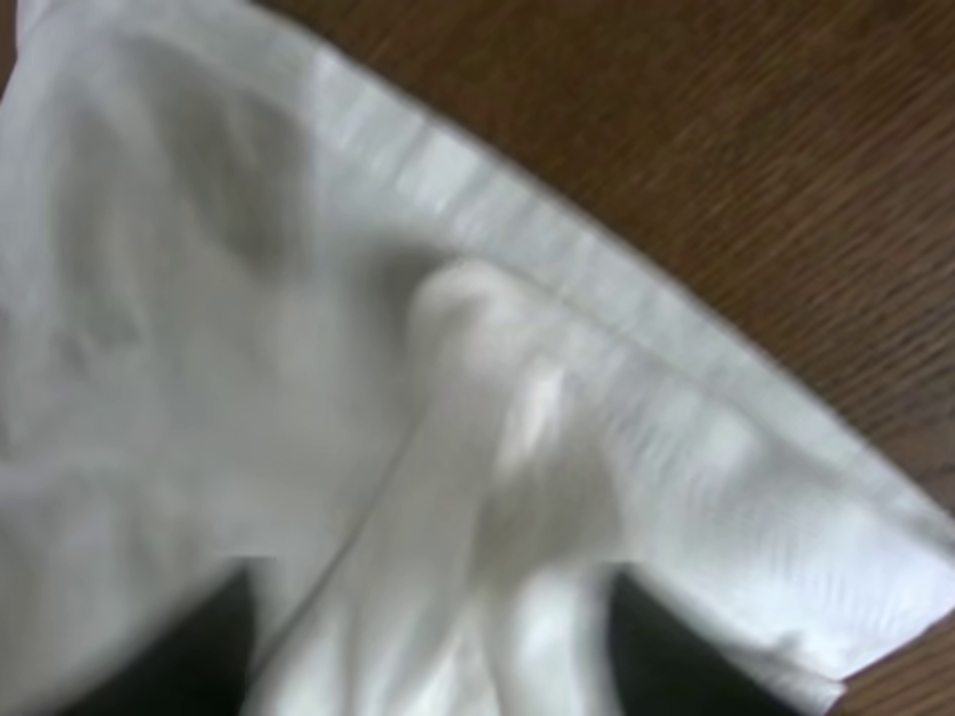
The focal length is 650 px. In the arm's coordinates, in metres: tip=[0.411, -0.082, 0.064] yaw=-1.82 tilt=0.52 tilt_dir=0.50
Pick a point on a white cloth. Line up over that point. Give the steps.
White cloth: pixel (203, 400)
Spot straight below the gripper: (535, 481)
Gap right in the image ≈ -0.104 m
Gap up in the image ≈ 0.015 m
Image right, in the arm's axes = (cos(yaw), sin(yaw)) = (cos(-1.82), sin(-1.82)) = (-0.247, -0.969)
Image up, in the arm's axes = (-sin(yaw), cos(yaw)) = (0.969, -0.247)
Move = gap right × image right + gap up × image up = -0.104 × (-0.247, -0.969) + 0.015 × (0.969, -0.247) = (0.040, 0.097) m
Goal = tip + move = (0.411, -0.082) + (0.040, 0.097) = (0.451, 0.015) m
Length of the move = √(0.040² + 0.097²) = 0.105 m
Lined up before the move (within 0.02 m)? 0.105 ≥ 0.02, so no
